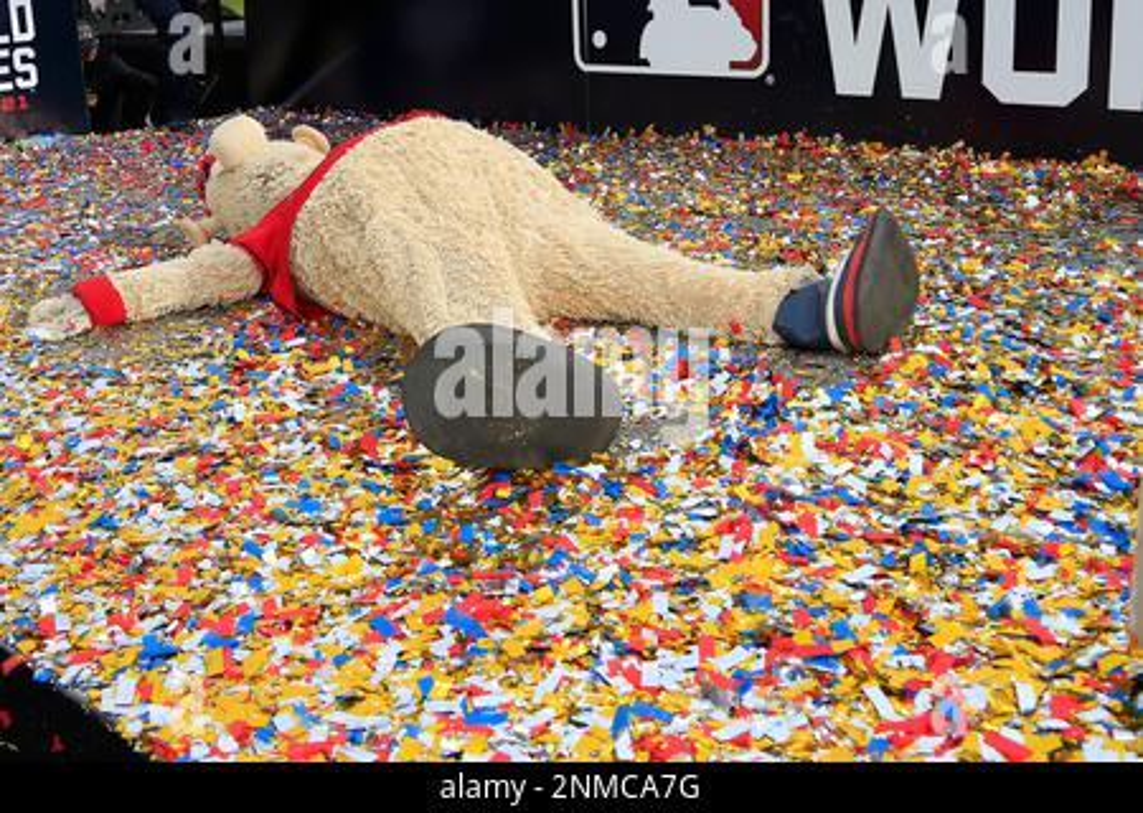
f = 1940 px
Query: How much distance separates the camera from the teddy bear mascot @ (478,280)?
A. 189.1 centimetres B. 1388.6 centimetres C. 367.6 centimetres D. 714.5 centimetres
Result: C
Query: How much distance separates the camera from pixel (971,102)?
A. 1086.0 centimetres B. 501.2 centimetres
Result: B
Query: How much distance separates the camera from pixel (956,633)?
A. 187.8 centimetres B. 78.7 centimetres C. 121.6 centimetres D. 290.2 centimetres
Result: D
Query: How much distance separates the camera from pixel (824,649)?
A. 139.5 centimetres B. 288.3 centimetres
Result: B
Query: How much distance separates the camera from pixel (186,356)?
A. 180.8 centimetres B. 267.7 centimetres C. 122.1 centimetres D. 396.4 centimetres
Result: D
